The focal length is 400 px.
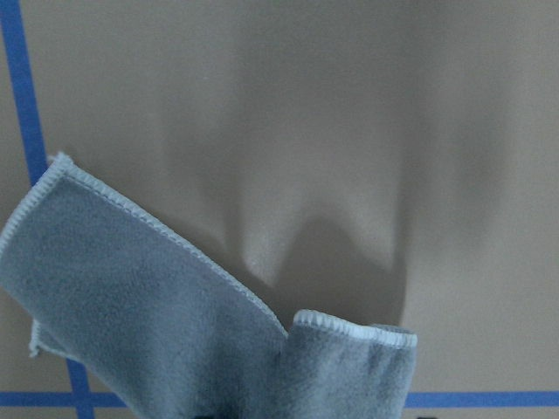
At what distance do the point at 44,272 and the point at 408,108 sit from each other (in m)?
0.196

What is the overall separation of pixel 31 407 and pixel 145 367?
93 mm

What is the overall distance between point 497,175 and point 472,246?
3.7 cm

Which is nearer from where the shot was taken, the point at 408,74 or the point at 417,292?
the point at 408,74

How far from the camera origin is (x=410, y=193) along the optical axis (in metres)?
0.197

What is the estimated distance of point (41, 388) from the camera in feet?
0.776

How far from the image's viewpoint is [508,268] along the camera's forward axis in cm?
20.7

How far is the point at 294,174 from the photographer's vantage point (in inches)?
7.70

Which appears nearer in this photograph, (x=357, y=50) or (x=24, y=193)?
(x=357, y=50)

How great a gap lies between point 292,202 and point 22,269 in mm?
141

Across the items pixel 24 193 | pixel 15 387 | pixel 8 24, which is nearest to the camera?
pixel 8 24

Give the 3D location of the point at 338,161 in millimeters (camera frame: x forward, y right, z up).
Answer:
(194, 28, 22)

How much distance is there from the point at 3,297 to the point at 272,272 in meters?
0.150

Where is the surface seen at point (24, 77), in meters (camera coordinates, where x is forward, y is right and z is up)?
(0.186, -0.118, 0.061)

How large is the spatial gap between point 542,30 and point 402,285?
0.443 ft

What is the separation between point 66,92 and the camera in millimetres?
188

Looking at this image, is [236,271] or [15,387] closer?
[236,271]

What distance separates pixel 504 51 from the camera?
0.181 metres

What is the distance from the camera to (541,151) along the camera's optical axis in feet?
0.630

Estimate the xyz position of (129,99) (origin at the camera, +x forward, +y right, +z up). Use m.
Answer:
(0.189, -0.070, 0.051)

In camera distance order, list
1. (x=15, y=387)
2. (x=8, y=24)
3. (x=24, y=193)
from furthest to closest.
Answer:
(x=15, y=387) → (x=24, y=193) → (x=8, y=24)

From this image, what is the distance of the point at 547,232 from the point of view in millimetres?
202

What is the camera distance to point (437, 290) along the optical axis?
210 mm
